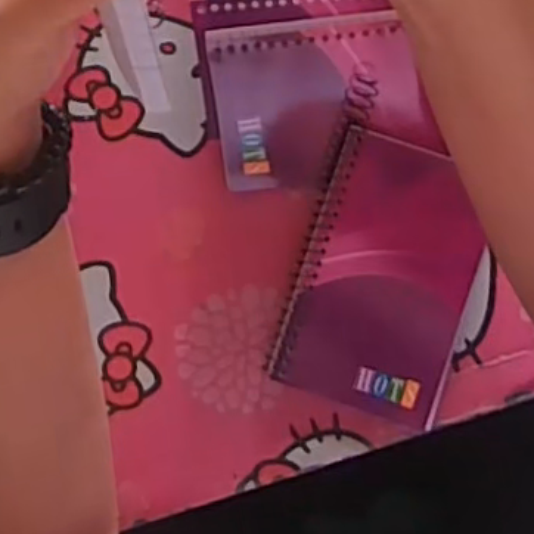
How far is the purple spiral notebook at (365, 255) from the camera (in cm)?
42.2
